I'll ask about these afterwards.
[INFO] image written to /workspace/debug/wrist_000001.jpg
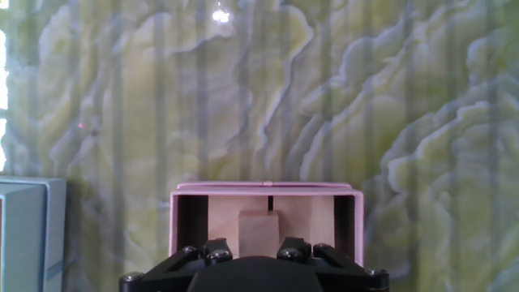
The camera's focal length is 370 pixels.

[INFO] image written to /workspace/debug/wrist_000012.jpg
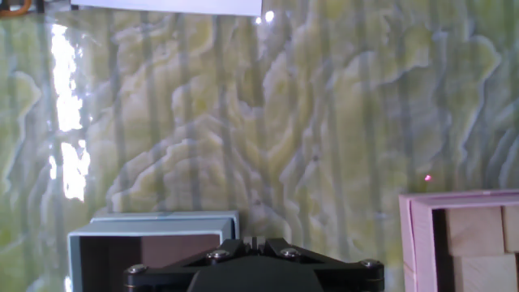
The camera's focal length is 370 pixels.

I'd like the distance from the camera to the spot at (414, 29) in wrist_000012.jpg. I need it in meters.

0.401 m

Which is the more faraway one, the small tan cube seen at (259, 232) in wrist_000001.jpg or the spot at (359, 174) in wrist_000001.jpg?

The spot at (359, 174) in wrist_000001.jpg

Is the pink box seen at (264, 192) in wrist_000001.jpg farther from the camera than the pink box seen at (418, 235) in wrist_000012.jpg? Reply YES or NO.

NO

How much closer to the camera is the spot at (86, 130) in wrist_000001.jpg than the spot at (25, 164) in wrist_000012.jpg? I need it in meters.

0.074 m

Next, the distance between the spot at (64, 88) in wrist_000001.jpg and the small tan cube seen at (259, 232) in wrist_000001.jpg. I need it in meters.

0.233 m

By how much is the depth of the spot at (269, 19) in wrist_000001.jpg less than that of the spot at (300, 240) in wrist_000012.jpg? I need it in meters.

0.054 m

